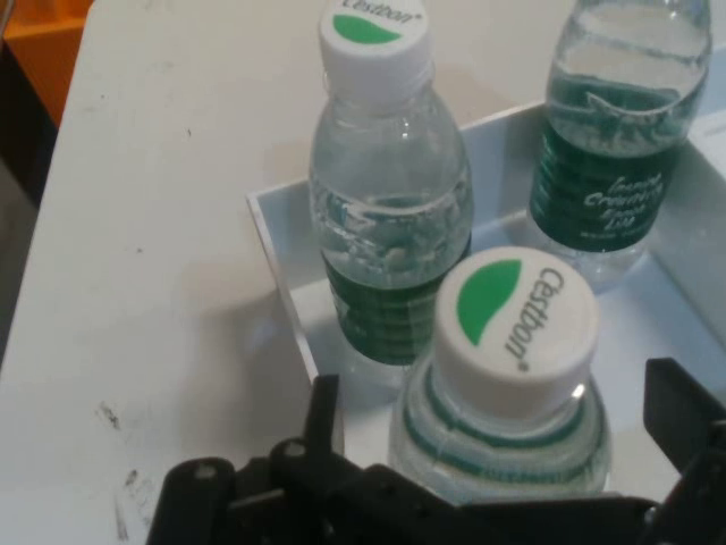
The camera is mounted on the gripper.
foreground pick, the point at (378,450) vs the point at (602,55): point at (602,55)
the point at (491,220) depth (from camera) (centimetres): 38
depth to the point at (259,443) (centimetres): 32
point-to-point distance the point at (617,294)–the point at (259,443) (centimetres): 19
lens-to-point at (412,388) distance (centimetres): 17
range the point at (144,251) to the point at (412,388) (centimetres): 27
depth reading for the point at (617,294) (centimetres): 35
